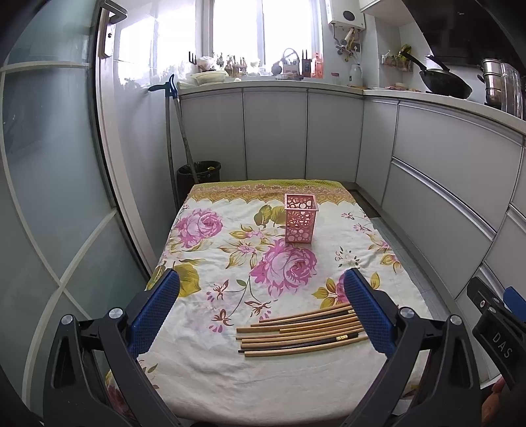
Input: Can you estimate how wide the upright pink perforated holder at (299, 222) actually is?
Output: The upright pink perforated holder at (299, 222): about 0.068m.
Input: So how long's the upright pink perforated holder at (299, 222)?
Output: It's 0.123m long.
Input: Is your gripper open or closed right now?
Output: My gripper is open, with its fingers spread apart.
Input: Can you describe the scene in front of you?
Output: I'm looking down a kitchen-like space at a table covered with a flowered cloth, with a pink perforated holder and a group of slim sticks lying on it. Grey cabinets and a counter run around the back and right side, with pans and other kitchen items on top. A bright window is at the back, and long poles and a black bin stand on the left.
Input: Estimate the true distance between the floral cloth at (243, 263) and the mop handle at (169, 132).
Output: My estimate is 0.678m.
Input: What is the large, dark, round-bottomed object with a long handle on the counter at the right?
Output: It looks like a black wok or deep frying pan.
